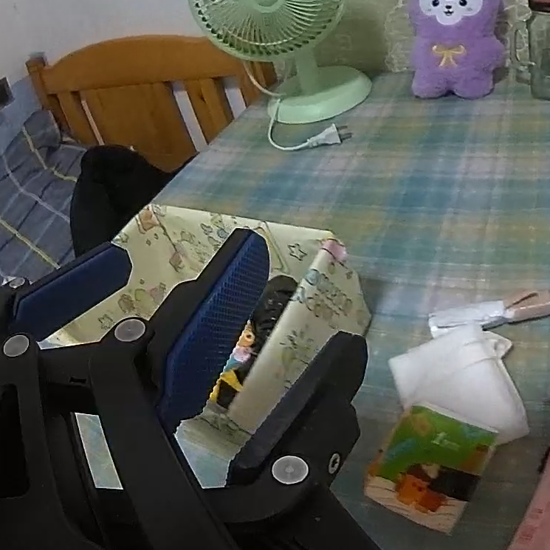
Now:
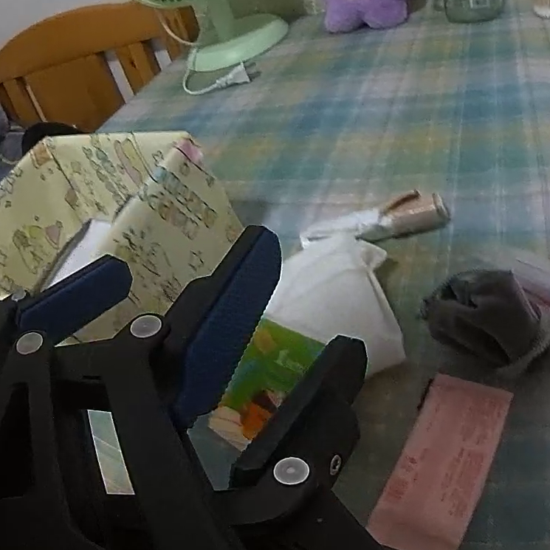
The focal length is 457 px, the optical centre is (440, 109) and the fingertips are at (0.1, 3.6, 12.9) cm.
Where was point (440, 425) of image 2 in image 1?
out of view
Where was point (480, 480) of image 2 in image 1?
out of view
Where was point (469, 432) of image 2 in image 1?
out of view
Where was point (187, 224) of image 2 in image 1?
[332, 317]
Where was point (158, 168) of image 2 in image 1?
[307, 268]
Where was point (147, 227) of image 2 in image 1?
[305, 327]
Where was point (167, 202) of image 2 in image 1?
[319, 301]
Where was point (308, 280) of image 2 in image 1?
[446, 367]
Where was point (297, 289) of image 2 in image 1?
[436, 374]
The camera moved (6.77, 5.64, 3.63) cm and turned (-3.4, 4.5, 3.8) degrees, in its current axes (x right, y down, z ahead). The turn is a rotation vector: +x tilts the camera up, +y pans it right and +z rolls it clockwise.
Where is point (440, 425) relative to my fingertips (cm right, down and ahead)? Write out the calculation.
In image 1: out of view, so can't triangulate
Depth ~ 17.3 cm
Right of the camera ~ 0.0 cm
Down from the camera ~ 14.5 cm
Offset = (right, down, depth) - fingertips = (0.0, 14.5, 17.3) - (0.1, 3.6, 12.9) = (-0.1, 10.9, 4.4) cm
Would closing now pinch that exact spot? no
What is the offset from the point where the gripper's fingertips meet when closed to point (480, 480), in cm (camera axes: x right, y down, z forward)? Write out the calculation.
In image 1: out of view, so can't triangulate
Depth ~ 14.8 cm
Right of the camera ~ 1.8 cm
Down from the camera ~ 16.0 cm
Offset = (right, down, depth) - fingertips = (1.8, 16.0, 14.8) - (0.1, 3.6, 12.9) = (1.7, 12.4, 1.9) cm
Would closing now pinch that exact spot? no
